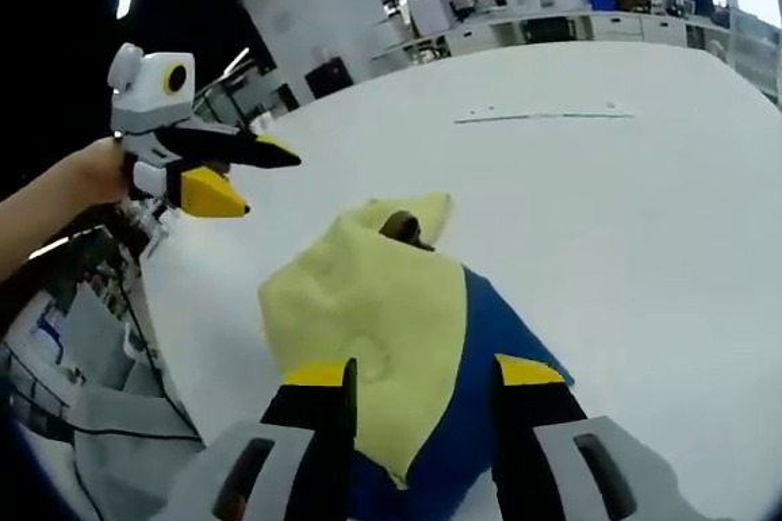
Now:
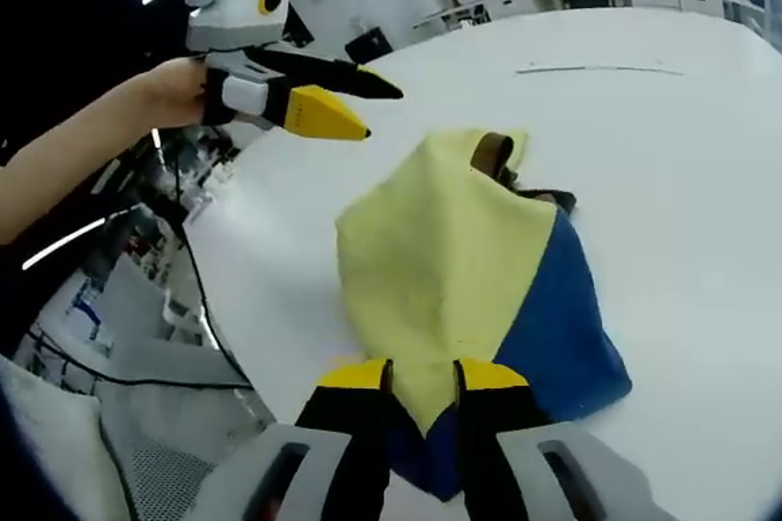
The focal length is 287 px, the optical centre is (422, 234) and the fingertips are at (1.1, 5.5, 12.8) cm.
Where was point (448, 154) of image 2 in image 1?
[360, 231]
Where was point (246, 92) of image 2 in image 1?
[150, 176]
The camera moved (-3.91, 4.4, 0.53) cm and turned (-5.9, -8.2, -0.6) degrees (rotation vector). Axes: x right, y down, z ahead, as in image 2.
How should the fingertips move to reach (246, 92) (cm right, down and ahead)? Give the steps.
Same point in image 1: (150, 176)
Lens distortion: too large to triangulate
Depth by eye ≈ 13.5 cm
Right of the camera ≈ -10.7 cm
Down from the camera ≈ -8.7 cm
Offset = (right, down, depth) - fingertips = (-10.7, -8.7, 13.5) - (1.1, 5.5, 12.8) = (-11.8, -14.2, 0.7) cm
If I closed now, would that point be between the fingertips? no
